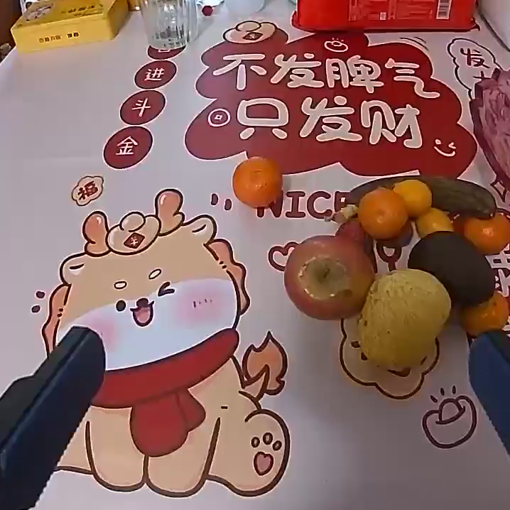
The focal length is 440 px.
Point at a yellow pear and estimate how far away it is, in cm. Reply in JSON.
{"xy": [403, 319], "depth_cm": 26.9}
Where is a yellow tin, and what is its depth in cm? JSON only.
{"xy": [69, 19], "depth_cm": 56.4}
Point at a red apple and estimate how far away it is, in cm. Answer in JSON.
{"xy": [329, 276], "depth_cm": 30.3}
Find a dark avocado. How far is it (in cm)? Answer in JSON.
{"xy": [452, 268], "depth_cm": 30.1}
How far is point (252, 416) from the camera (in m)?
0.290
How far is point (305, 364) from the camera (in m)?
0.315
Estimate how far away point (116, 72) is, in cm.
54.4
